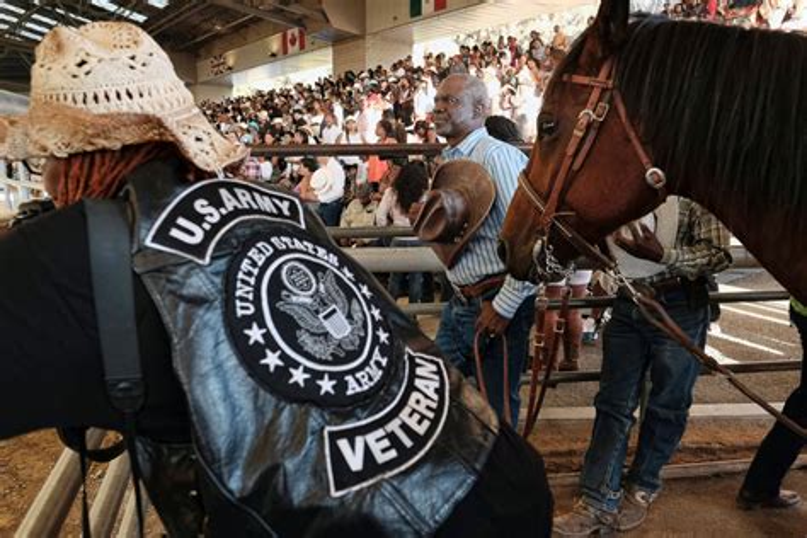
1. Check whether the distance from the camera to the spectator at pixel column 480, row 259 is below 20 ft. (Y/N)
Y
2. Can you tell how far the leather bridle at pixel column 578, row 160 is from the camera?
About 7.6 ft from the camera.
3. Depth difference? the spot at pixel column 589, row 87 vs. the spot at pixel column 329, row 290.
The spot at pixel column 589, row 87 is 2.1 ft farther back.
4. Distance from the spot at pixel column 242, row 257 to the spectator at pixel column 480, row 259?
It comes to 4.8 ft.
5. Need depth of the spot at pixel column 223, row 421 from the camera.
About 5.1 ft.
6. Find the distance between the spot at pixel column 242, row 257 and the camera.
Somewhere near 5.3 ft.
